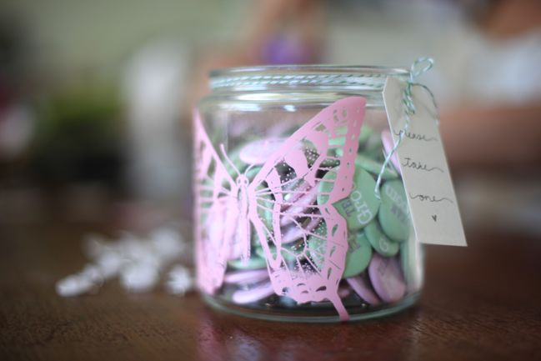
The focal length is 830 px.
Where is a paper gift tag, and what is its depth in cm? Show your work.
Position in the image: (423, 167)
Opposite edges: (398, 80), (445, 243)
Size in the image = sqrt((445 - 398)^2 + (243 - 80)^2) = 170 px
True size ≈ 7.3 cm
Distance from the camera = focal length * true size / size in the image = 830 * 7.3 / 170 = 35.6 cm
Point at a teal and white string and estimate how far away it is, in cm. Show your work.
Position in the image: (408, 107)
Opposite edges: (376, 196), (426, 57)
Size in the image = sqrt((426 - 376)^2 + (196 - 57)^2) = 148 px
True size ≈ 6.6 cm
Distance from the camera = focal length * true size / size in the image = 830 * 6.6 / 148 = 37.0 cm
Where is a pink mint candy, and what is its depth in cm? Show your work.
Position in the image: (387, 278)
Opposite edges: (376, 253), (396, 301)
Size in the image = sqrt((396 - 376)^2 + (301 - 253)^2) = 52 px
True size ≈ 2.2 cm
Distance from the camera = focal length * true size / size in the image = 830 * 2.2 / 52 = 35.1 cm
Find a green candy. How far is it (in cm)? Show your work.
Position in the image: (355, 200)
Opposite edges: (324, 175), (375, 216)
Size in the image = sqrt((375 - 324)^2 + (216 - 175)^2) = 65 px
True size ≈ 2.7 cm
Distance from the camera = focal length * true size / size in the image = 830 * 2.7 / 65 = 34.5 cm
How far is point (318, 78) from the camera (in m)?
0.35
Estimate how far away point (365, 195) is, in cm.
35.0
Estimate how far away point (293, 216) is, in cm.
34.8
